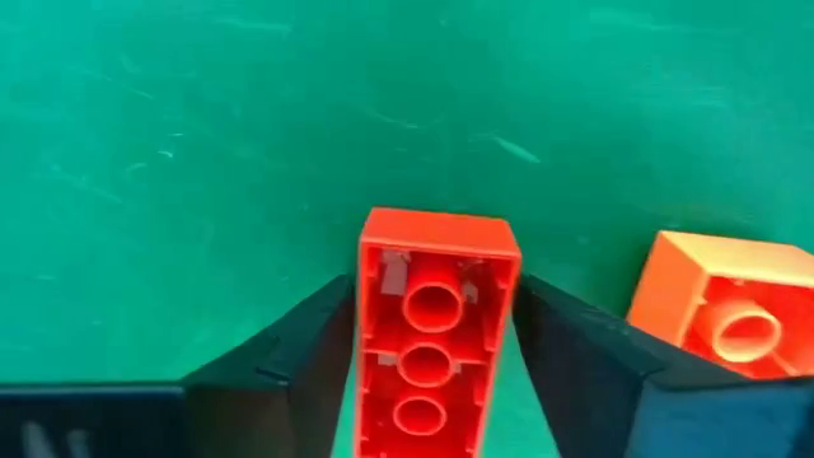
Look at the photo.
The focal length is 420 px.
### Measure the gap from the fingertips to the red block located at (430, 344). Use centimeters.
1.7 cm

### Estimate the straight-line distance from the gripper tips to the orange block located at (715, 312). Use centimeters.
6.2 cm

